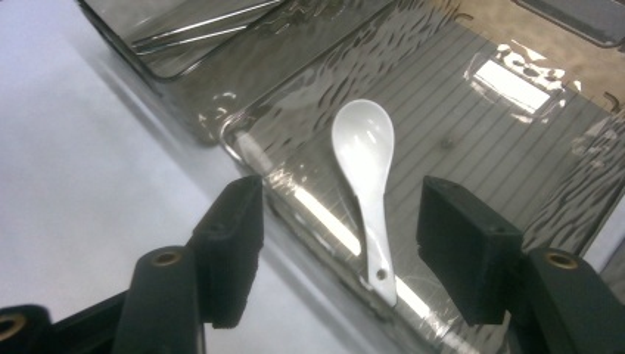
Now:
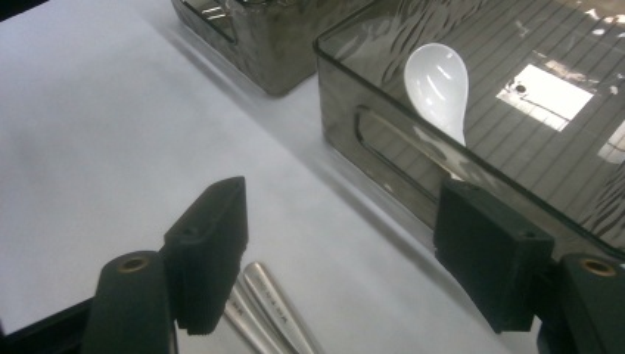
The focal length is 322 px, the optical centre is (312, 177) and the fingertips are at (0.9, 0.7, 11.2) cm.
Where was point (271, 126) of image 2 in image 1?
[201, 179]
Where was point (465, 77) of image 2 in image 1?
[391, 133]
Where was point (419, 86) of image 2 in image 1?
[346, 144]
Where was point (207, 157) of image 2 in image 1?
[135, 214]
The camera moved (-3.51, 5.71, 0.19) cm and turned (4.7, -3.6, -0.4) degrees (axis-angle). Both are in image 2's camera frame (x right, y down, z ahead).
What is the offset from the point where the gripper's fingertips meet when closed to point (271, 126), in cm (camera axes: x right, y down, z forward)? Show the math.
In image 1: (201, 179)
Lens distortion: small
With the camera's turn undone = (201, 179) rotated by (-4.7, 3.6, 0.4) degrees = (223, 205)
Shift in y = 205 − 126 = 79 px
Pixels from centre = 205 − 177 = 28 px
Depth = (focal length × move down − pixels from centre × move ahead) / shift = (322 × 5.71 − 28 × 0.19) / 79 = (1838.62 − 5.32) / 79 = 1833.3 / 79 = 23.2 cm
Right of the camera = (x − centre x) × depth / focal length = (271 − 312) × 23.2 / 322 = -3.0 cm
Down from the camera = (y − centre y) × depth / focal length = (126 − 177) × 23.2 / 322 = -3.7 cm
From the fingertips = (right, down, depth) − fingertips = (-3.0, -3.7, 23.2) − (0.9, 0.7, 11.2) = (-3.9, -4.4, 12.0) cm
Would closing now pinch that exact spot? no
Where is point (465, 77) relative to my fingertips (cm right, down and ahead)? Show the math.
In image 1: (391, 133)
Lens distortion: small
With the camera's turn undone = (391, 133) rotated by (-4.7, 3.6, 0.4) degrees = (412, 160)
Shift in y = 160 − 77 = 83 px
Pixels from centre = 160 − 177 = -17 px
Depth = (focal length × move down − pixels from centre × move ahead) / shift = (322 × 5.71 − (-17) × 0.19) / 83 = (1838.62 − (-3.23)) / 83 = 1841.85 / 83 = 22.2 cm
Right of the camera = (x − centre x) × depth / focal length = (465 − 312) × 22.2 / 322 = 10.5 cm
Down from the camera = (y − centre y) × depth / focal length = (77 − 177) × 22.2 / 322 = -6.9 cm
From the fingertips = (right, down, depth) − fingertips = (10.5, -6.9, 22.2) − (0.9, 0.7, 11.2) = (9.6, -7.6, 11.0) cm
Would closing now pinch that exact spot? no
